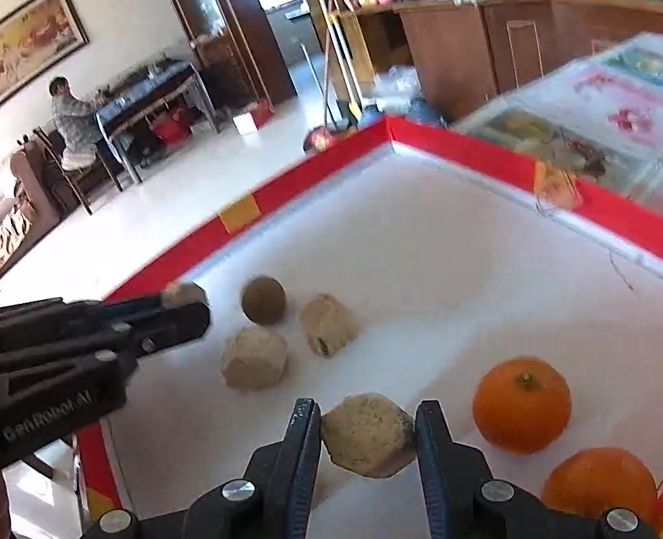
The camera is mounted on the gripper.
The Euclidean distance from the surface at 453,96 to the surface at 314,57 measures 2983 millimetres.
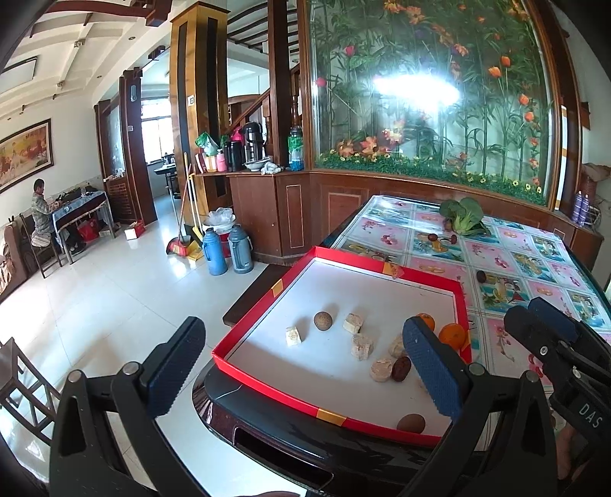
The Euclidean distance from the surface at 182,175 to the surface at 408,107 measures 1992 millimetres.
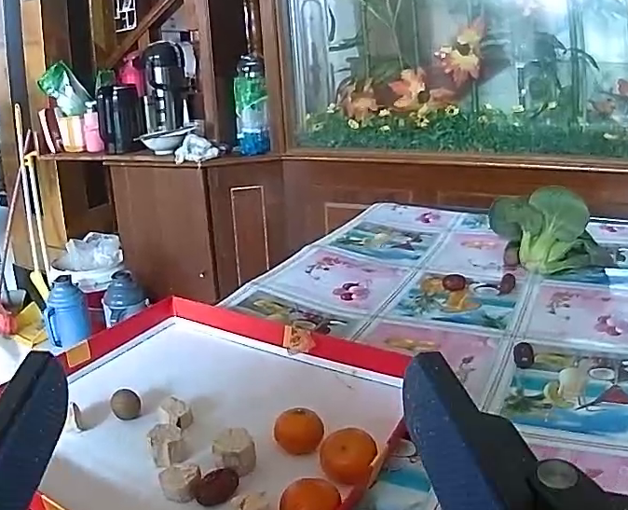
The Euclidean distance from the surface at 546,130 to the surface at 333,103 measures 652 millimetres.
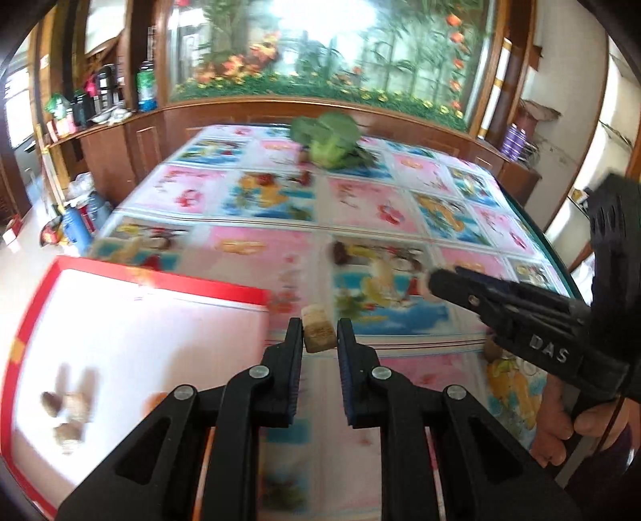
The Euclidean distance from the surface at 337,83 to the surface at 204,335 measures 1313 millimetres.
